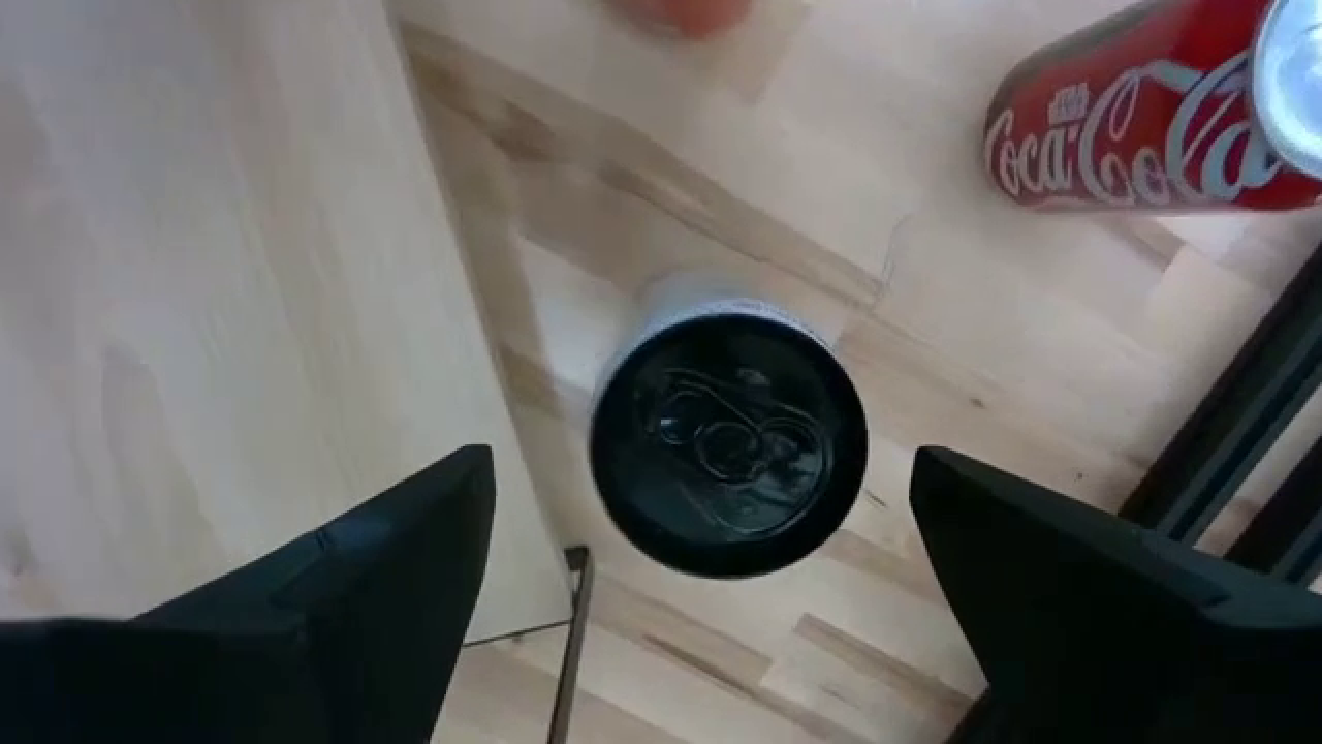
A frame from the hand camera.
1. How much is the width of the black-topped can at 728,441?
56 millimetres
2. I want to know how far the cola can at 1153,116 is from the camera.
169 millimetres
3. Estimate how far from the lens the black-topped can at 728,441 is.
134 millimetres
